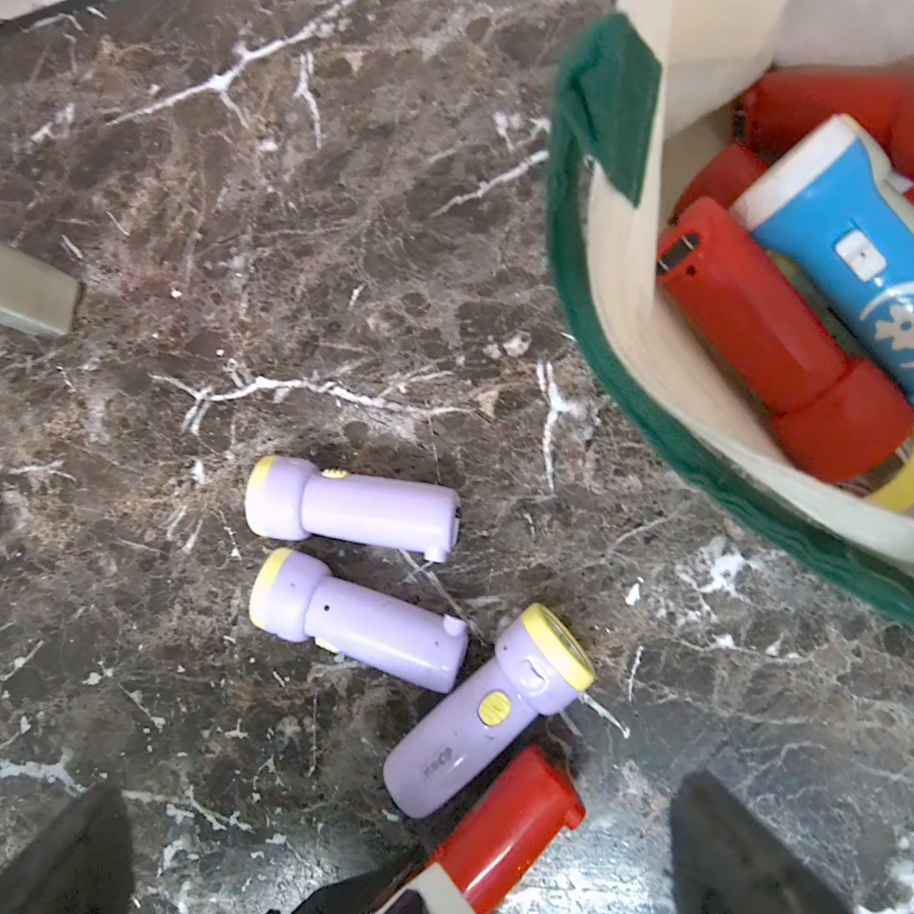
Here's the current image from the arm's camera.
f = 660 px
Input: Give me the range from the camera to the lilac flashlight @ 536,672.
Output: about 32.2cm
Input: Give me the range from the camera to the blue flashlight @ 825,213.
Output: about 25.7cm
